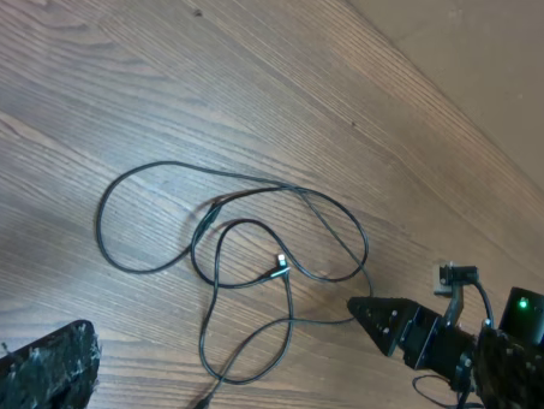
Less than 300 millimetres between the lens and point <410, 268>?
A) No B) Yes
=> A)
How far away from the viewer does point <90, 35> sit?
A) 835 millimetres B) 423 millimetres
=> B)
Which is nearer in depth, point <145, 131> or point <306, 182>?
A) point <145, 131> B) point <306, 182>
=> A)
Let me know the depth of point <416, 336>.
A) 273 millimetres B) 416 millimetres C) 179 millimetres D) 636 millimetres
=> B)
